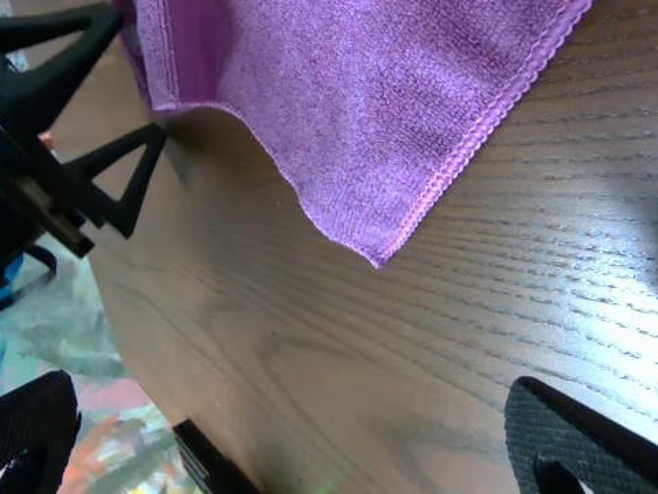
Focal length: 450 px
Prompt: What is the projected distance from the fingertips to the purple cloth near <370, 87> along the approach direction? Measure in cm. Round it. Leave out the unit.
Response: 8

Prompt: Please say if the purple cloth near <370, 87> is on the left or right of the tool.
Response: right

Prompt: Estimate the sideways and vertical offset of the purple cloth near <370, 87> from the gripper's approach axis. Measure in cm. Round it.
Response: right 3, up 6

